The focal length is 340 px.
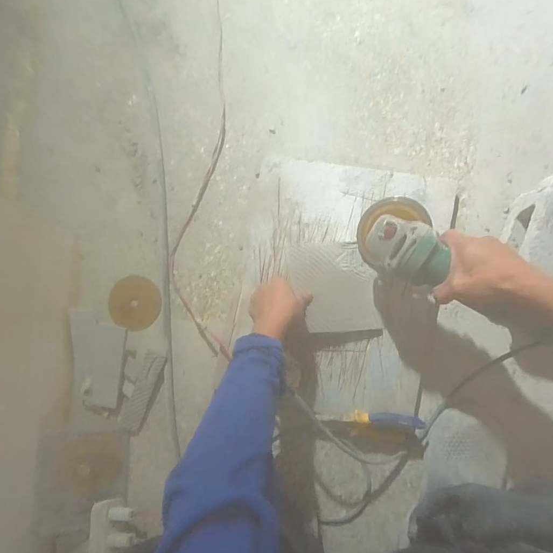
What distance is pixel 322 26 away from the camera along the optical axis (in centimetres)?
71.3

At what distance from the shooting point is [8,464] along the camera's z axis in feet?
1.390

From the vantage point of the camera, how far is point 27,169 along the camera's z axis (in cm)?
66.8

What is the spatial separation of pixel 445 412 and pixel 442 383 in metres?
0.046

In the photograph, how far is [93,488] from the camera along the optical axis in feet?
1.744

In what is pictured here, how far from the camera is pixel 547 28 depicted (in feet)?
2.236

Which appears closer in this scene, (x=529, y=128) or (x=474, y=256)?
(x=474, y=256)

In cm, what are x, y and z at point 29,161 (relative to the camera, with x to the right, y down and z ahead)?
(-49.7, -22.7, 67.3)

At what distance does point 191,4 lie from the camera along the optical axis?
74.3cm

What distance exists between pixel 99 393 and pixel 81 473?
5.40 inches

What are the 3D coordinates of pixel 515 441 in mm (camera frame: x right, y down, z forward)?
(376, 265, 537)

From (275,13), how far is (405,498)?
0.919 meters

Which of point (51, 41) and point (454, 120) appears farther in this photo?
point (51, 41)

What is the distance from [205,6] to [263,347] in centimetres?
72.6

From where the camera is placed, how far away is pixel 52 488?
19.72 inches

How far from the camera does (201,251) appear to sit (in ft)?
2.081

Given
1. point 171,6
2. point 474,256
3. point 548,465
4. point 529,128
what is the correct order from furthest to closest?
1. point 171,6
2. point 529,128
3. point 548,465
4. point 474,256

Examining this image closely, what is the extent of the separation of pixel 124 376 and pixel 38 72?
2.209 feet

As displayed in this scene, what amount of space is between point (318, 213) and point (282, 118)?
208 mm

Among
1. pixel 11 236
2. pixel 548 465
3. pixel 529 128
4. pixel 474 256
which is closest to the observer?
pixel 474 256

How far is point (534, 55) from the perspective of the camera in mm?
668

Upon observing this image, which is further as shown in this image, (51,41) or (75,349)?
(51,41)

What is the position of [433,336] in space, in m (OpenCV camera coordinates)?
(0.258, 0.103, 0.570)
